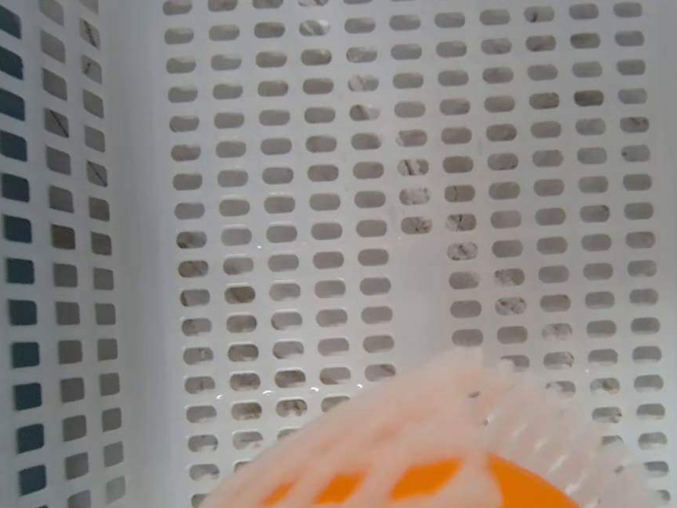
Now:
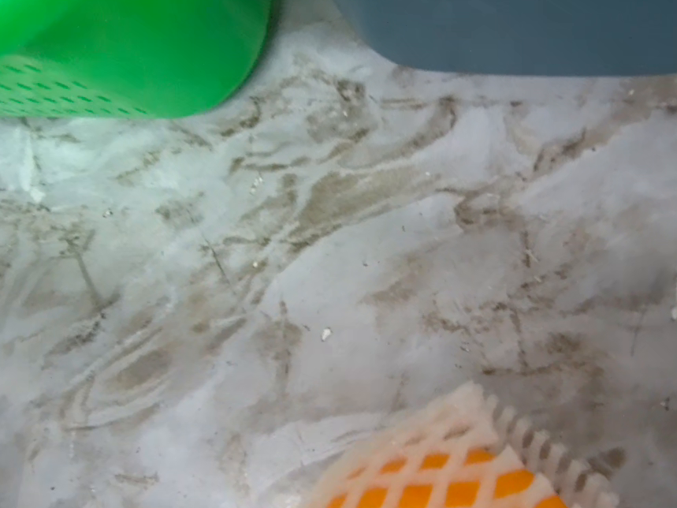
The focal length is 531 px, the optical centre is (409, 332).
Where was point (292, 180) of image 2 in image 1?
out of view
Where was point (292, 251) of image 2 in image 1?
out of view
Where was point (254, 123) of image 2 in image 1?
out of view
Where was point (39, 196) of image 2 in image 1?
out of view
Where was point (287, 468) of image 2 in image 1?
out of view
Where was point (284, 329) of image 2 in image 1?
out of view
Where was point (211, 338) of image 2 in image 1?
out of view
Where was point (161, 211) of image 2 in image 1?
out of view
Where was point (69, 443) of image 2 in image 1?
out of view
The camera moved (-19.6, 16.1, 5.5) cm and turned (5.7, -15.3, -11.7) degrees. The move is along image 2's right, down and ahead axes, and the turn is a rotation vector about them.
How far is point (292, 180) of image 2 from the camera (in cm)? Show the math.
In image 1: out of view, so can't triangulate
Depth ~ 18.9 cm
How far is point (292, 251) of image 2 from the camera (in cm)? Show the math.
In image 1: out of view, so can't triangulate
Depth ~ 18.6 cm
